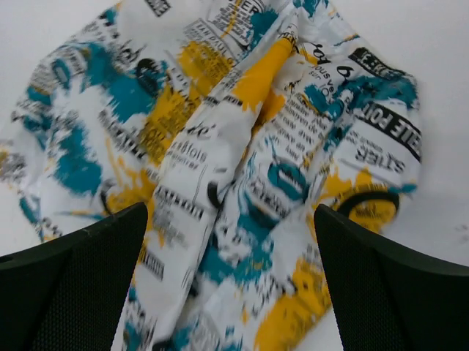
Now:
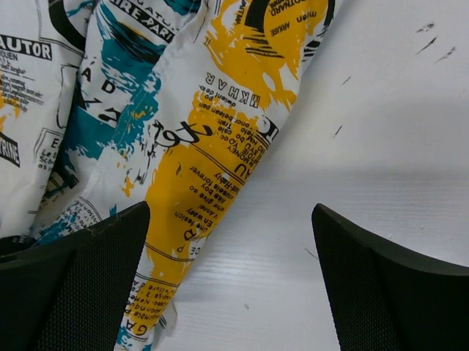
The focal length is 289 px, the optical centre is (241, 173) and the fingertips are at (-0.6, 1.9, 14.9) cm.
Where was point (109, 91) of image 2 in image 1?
[236, 243]
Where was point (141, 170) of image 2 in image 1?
[255, 305]
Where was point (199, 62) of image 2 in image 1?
[302, 236]
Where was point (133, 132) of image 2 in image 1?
[250, 274]
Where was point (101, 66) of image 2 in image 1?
[234, 227]
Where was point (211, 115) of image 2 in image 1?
[308, 275]
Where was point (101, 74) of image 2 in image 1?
[233, 232]
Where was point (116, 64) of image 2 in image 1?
[245, 227]
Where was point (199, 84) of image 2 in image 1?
[302, 251]
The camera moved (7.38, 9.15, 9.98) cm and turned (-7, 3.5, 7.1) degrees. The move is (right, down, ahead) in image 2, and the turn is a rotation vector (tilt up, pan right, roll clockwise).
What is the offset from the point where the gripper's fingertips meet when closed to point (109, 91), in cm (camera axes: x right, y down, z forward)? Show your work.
Match in image 1: (236, 243)
Lens distortion: small
Corrected for the turn = (236, 243) rotated by (7, -3.5, -7.1) degrees = (225, 208)
Disparity in y = 208 − 91 = 117 px
Pixels from centre = 208 − 173 = 35 px
Depth = (focal length × move down − pixels from centre × move ahead) ÷ disparity = (289 × 9.15 − 35 × 9.98) ÷ 117 = (2644.35 − 349.3) ÷ 117 = 2295.05 ÷ 117 = 19.6 cm
Right of the camera = (x − centre x) × depth ÷ focal length = (109 − 241) × 19.6 ÷ 289 = -9.0 cm
Down from the camera = (y − centre y) × depth ÷ focal length = (91 − 173) × 19.6 ÷ 289 = -5.6 cm
From the fingertips = (right, down, depth) − fingertips = (-9.0, -5.6, 19.6) − (-0.6, 1.9, 14.9) = (-8.4, -7.5, 4.7) cm
Between the fingers? no
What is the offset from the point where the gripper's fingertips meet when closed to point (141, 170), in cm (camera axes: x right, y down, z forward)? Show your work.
Match in image 1: (255, 305)
Lens distortion: small
Corrected for the turn = (255, 305) rotated by (7, -3.5, -7.1) degrees = (250, 263)
Disparity in x = 250 − 141 = 109 px
Pixels from centre = 250 − 241 = 9 px
Depth = (focal length × move right − pixels from centre × move ahead) ÷ disparity = (289 × 7.38 − 9 × 9.98) ÷ 109 = (2132.82 − 89.82) ÷ 109 = 2043 ÷ 109 = 18.7 cm
Right of the camera = (x − centre x) × depth ÷ focal length = (141 − 241) × 18.7 ÷ 289 = -6.5 cm
Down from the camera = (y − centre y) × depth ÷ focal length = (170 − 173) × 18.7 ÷ 289 = -0.2 cm
From the fingertips = (right, down, depth) − fingertips = (-6.5, -0.2, 18.7) − (-0.6, 1.9, 14.9) = (-5.9, -2.1, 3.8) cm
Between the fingers? no
